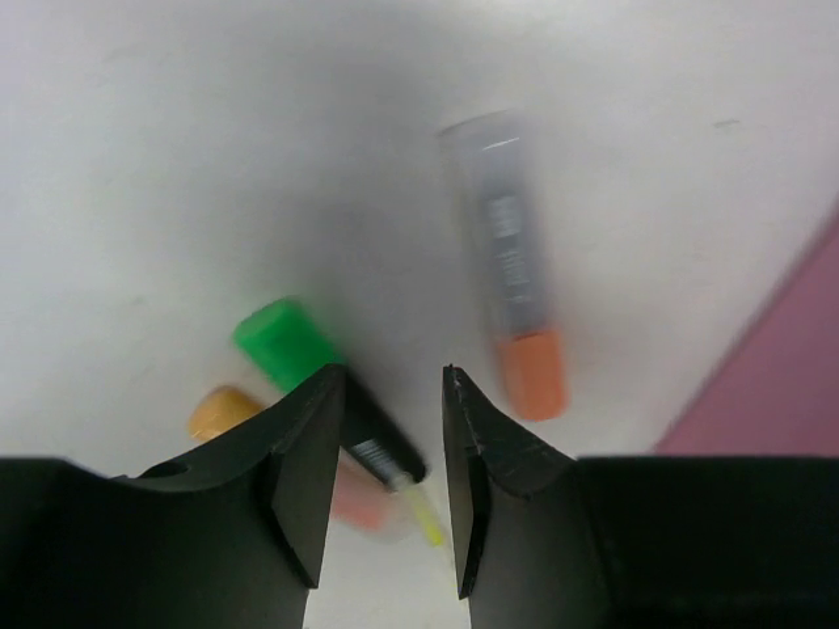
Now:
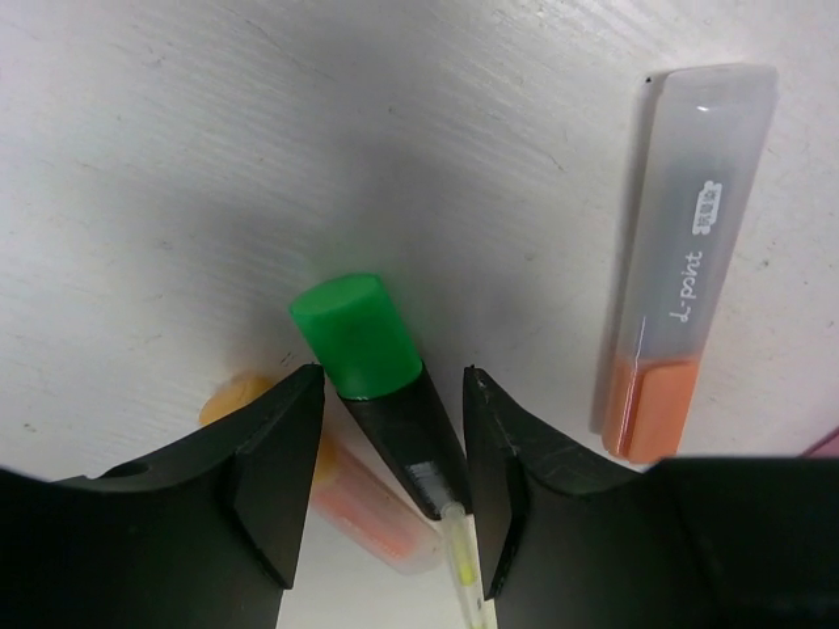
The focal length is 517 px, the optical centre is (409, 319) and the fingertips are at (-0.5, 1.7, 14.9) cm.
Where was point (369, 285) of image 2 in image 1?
[289, 308]
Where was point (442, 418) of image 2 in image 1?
[369, 404]
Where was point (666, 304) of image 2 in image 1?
[503, 293]
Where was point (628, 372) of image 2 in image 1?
[504, 347]
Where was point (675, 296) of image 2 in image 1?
[505, 286]
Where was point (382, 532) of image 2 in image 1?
[355, 507]
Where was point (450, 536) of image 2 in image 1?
[412, 506]
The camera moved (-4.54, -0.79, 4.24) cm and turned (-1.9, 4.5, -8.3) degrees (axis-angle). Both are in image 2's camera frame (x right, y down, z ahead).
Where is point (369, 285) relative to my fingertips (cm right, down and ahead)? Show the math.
Same point in image 1: (289, 308)
Lens distortion: small
Without the rotation = (289, 308) rotated by (1.9, -4.5, 8.3) degrees = (249, 270)
Parallax in x = 249 - 369 = -120 px
Pixels from centre = 249 - 409 = -160 px
Depth = (focal length · move right - pixels from centre · move ahead) / parallax = (517 · (-4.54) - (-160) · 4.24) / (-120) = (-2347.18 - (-678.4)) / (-120) = -1668.78 / (-120) = 13.9 cm
Right of the camera = (x - centre x) · depth / focal length = (369 - 409) · 13.9 / 517 = -1.1 cm
Down from the camera = (y - centre y) · depth / focal length = (285 - 319) · 13.9 / 517 = -0.9 cm
From the fingertips = (right, down, depth) - fingertips = (-1.1, -0.9, 13.9) - (-0.5, 1.7, 14.9) = (-0.6, -2.6, -1.0) cm
Is that point where the fingertips would close? no
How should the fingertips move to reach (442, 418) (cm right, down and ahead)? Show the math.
Same point in image 1: (369, 404)
Lens distortion: small
Without the rotation = (369, 404) rotated by (1.9, -4.5, 8.3) degrees = (318, 378)
Parallax in x = 318 - 442 = -124 px
Pixels from centre = 318 - 409 = -91 px
Depth = (focal length · move right - pixels from centre · move ahead) / parallax = (517 · (-4.54) - (-91) · 4.24) / (-124) = (-2347.18 - (-385.84)) / (-124) = -1961.34 / (-124) = 15.8 cm
Right of the camera = (x - centre x) · depth / focal length = (442 - 409) · 15.8 / 517 = 1.0 cm
Down from the camera = (y - centre y) · depth / focal length = (418 - 319) · 15.8 / 517 = 3.0 cm
From the fingertips = (right, down, depth) - fingertips = (1.0, 3.0, 15.8) - (-0.5, 1.7, 14.9) = (1.5, 1.3, 0.9) cm
Is that point where the fingertips would close? maybe
